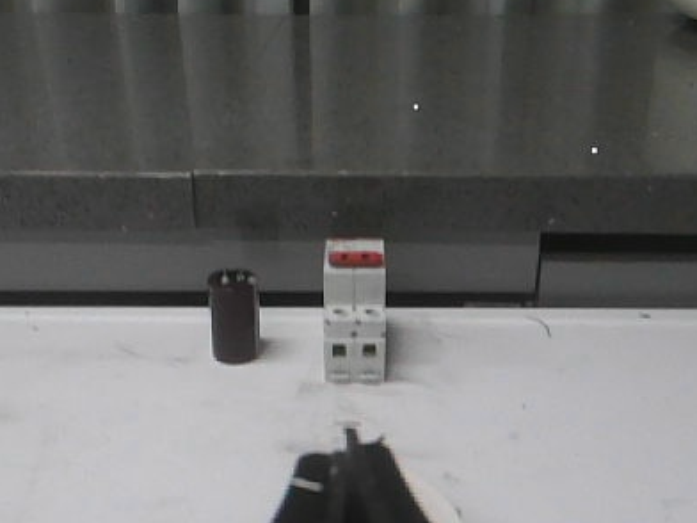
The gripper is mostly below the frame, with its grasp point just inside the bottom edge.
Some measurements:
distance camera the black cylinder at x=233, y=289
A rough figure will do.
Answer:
510 mm
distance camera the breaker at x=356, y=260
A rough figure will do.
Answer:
494 mm
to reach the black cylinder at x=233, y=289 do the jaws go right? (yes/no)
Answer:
no
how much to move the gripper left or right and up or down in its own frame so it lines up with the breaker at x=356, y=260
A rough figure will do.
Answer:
right 8 mm and down 94 mm
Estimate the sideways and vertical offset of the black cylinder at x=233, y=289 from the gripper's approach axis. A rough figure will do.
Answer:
left 63 mm and down 115 mm
